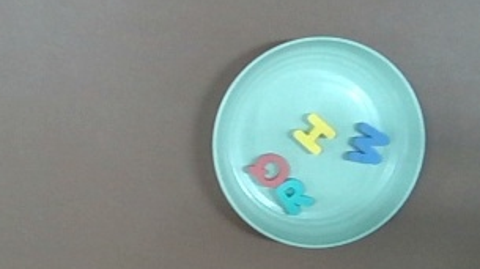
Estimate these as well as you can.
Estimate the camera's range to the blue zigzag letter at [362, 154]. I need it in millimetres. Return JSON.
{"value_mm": 587}
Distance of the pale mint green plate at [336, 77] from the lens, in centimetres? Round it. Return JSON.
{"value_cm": 58}
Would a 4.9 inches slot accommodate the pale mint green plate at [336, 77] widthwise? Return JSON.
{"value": false}
